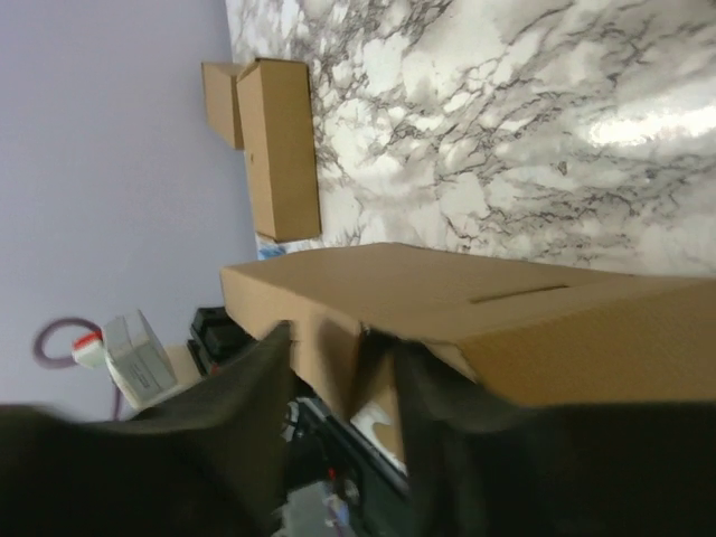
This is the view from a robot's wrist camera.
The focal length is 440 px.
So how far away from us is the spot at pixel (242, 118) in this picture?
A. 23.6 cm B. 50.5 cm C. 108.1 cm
B
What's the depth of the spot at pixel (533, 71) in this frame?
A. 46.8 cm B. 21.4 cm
B
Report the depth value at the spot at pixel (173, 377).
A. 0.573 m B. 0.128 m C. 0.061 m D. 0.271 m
D
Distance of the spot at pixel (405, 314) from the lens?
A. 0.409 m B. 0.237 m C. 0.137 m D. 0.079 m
C
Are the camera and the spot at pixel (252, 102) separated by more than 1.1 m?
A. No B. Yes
A
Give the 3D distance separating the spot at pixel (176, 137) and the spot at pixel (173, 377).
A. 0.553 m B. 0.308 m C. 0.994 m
A
